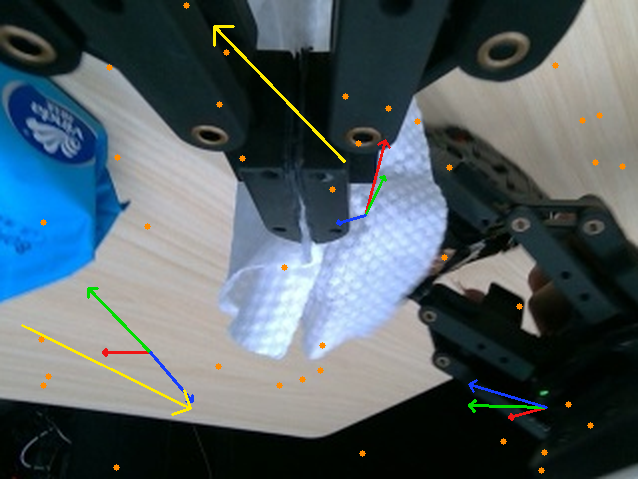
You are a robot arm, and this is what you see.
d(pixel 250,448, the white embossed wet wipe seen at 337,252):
141.9cm
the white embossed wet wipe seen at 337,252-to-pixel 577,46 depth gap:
8.5cm
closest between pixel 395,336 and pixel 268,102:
Pixel 268,102
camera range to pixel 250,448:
136.3cm
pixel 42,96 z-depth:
16.7cm
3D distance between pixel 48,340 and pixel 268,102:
32.6cm
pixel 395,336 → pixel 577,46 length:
28.9cm
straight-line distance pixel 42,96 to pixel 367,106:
15.5cm
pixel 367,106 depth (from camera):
6.1cm
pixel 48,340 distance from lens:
32.7cm
